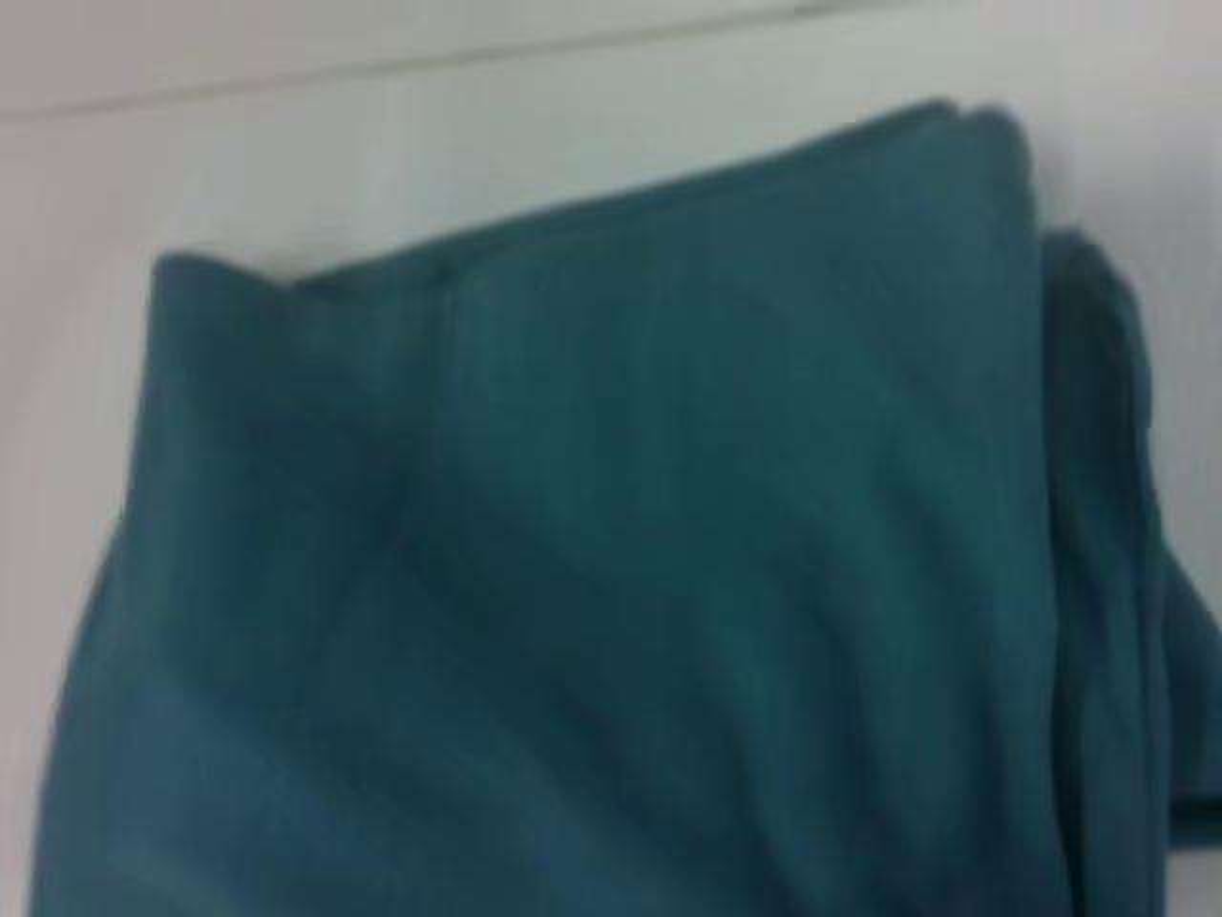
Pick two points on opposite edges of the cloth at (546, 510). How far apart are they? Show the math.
Physical size ≈ 24.6 cm
Opposite edges: (125, 510), (1156, 510)
Apparent size = 1156 − 125 = 1031 px
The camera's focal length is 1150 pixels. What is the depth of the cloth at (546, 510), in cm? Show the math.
Distance = focal length × physical size ÷ apparent size = 1150 × 24.6 ÷ 1031 = 27.4 cm
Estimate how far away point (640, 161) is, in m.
0.327
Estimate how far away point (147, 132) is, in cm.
41.8
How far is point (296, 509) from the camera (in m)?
0.289
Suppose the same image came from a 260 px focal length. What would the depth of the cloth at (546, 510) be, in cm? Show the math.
Distance = focal length × physical size ÷ apparent size = 260 × 24.6 ÷ 1031 = 6.2 cm
